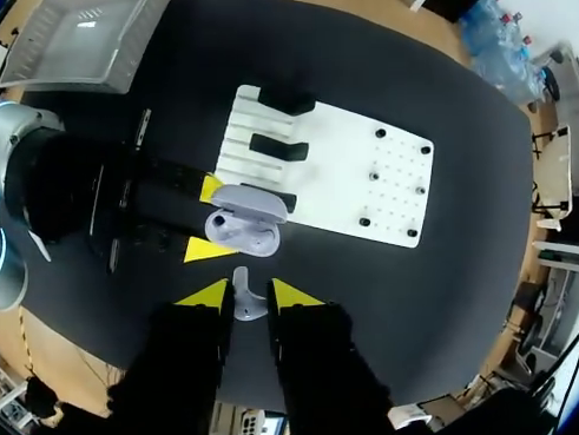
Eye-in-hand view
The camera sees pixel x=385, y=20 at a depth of 105.2 cm.
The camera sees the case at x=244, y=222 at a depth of 15.7 cm.
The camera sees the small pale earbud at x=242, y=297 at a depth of 10.7 cm.
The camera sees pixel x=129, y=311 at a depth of 29.9 cm.
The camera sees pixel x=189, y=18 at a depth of 27.4 cm.
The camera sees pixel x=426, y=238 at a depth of 33.7 cm.
